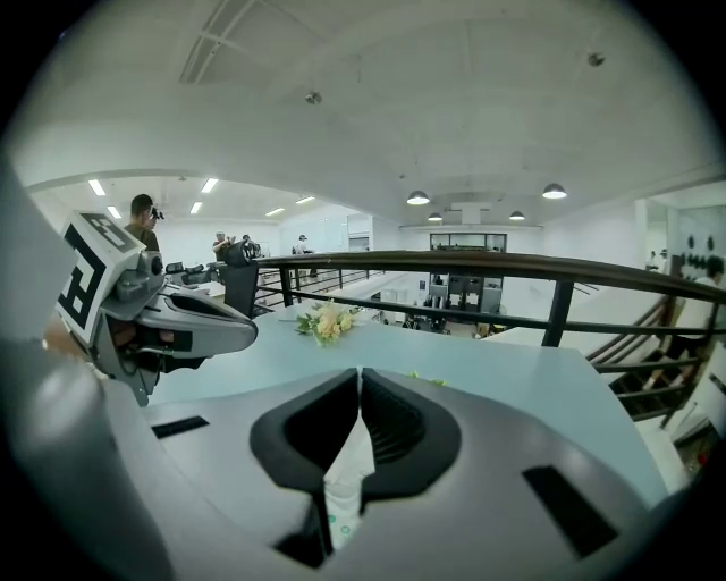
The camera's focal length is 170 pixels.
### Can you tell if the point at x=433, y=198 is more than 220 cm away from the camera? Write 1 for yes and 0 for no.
1

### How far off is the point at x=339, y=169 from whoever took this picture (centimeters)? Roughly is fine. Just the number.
328

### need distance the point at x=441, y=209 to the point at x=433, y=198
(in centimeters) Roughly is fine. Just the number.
49

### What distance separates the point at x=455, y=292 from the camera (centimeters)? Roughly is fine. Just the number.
669

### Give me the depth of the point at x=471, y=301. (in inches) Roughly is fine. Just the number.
253

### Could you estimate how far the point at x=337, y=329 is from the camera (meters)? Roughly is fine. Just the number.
0.50

